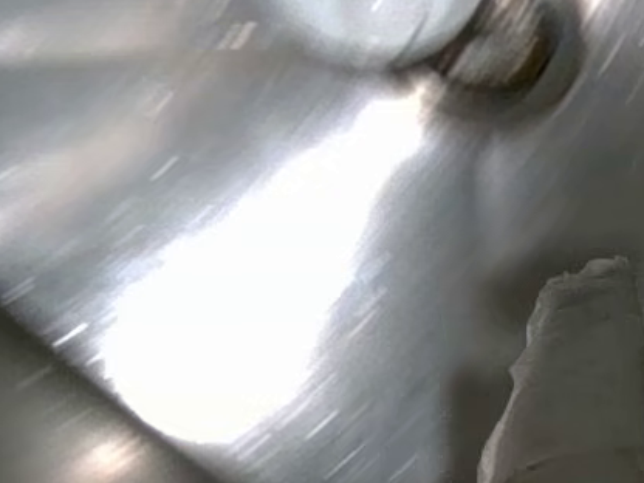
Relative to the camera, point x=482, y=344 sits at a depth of 518 mm.
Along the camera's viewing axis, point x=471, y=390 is 513 mm out.
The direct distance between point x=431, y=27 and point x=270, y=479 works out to 245 mm.
